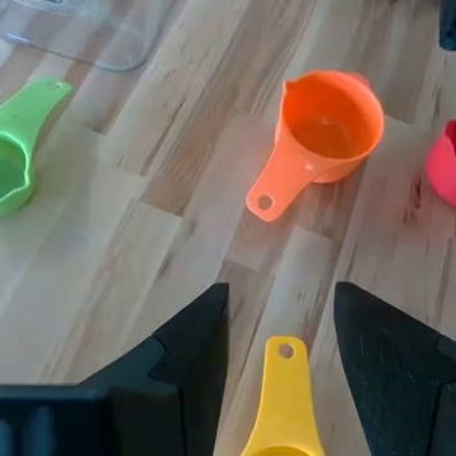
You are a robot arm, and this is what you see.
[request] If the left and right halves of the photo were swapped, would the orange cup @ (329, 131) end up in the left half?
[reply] yes
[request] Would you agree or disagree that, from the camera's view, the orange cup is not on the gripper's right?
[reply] disagree
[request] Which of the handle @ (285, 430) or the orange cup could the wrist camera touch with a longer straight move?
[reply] the orange cup
